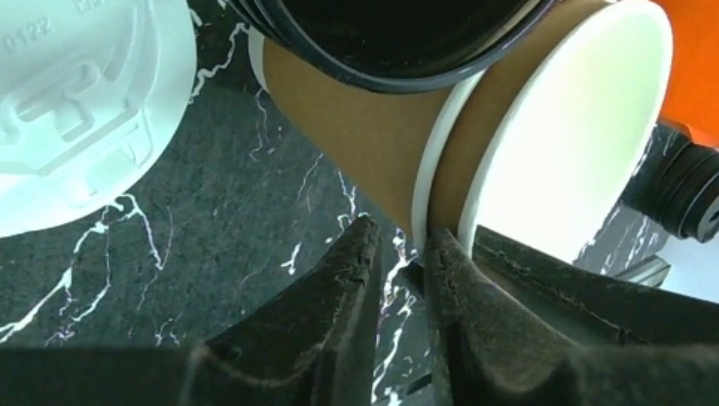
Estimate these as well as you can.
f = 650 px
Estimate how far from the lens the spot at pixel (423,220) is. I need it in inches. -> about 5.7 in
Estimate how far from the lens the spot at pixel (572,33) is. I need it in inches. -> about 5.2 in
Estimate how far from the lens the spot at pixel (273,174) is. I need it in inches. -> about 9.7 in
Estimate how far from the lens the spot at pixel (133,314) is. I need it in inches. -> about 9.3 in
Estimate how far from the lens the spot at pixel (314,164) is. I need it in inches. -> about 10.2 in
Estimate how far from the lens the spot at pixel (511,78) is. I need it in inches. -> about 5.1 in
